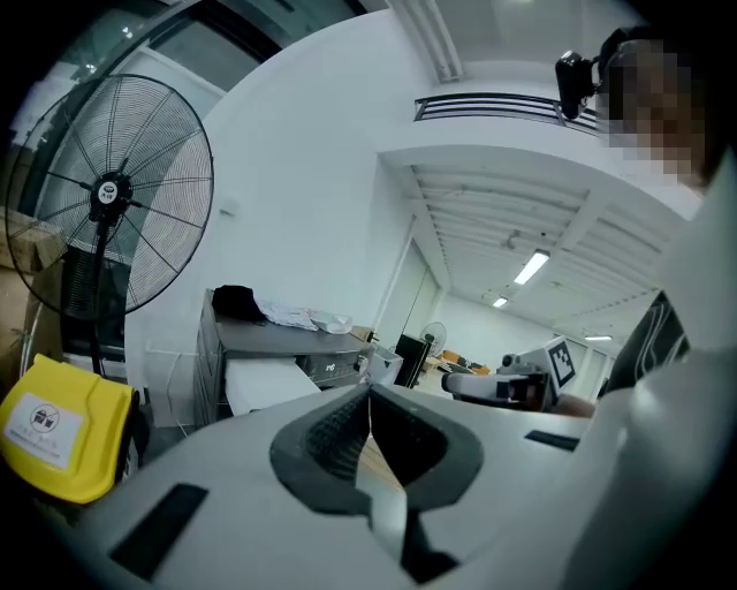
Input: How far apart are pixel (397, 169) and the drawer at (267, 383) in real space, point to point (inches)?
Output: 85.5 inches
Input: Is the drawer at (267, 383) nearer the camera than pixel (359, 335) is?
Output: yes
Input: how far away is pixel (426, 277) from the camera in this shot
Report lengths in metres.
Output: 3.838 metres
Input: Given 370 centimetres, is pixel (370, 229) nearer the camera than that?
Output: yes
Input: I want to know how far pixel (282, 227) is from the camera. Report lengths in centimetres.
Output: 100.5 centimetres
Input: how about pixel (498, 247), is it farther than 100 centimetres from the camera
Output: yes
